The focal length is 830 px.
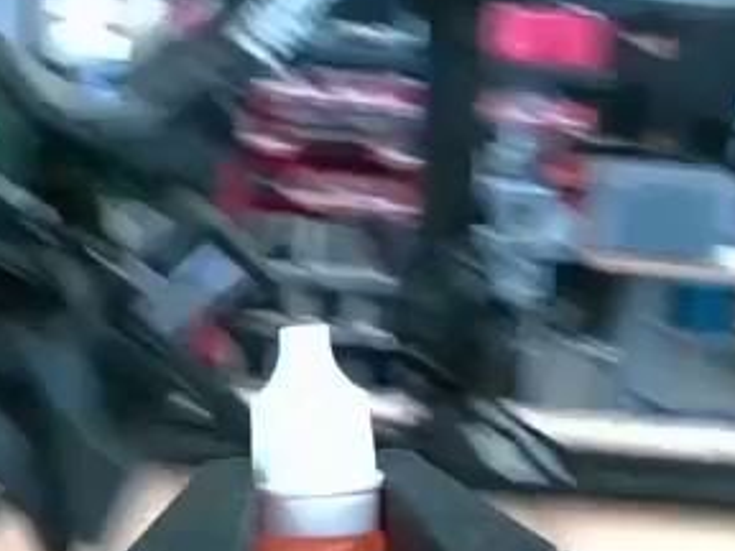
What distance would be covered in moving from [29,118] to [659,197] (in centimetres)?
209.4

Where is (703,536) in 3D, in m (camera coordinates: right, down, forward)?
(0.229, 0.183, 0.602)

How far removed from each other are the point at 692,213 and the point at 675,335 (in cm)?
51.9

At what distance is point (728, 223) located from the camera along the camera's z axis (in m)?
2.252

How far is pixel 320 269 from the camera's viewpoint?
2.206 m

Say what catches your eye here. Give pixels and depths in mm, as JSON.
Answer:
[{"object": "white cap", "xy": [304, 399], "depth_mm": 100}]

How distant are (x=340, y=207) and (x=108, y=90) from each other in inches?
72.74

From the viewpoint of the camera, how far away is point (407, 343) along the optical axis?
613 millimetres

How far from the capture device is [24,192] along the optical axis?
325 mm

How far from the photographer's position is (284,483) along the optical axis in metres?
0.094

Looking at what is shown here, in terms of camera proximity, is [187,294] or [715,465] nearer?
[187,294]

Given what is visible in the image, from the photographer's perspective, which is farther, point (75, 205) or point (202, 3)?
point (202, 3)

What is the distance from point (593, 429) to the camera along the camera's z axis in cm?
74.4

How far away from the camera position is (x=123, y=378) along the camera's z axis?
28.4cm

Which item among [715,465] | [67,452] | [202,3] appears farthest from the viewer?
[715,465]

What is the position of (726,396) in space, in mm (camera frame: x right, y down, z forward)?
(1055, 372, 2643)

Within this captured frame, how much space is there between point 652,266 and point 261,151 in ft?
3.423

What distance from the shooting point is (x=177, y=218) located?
287 mm
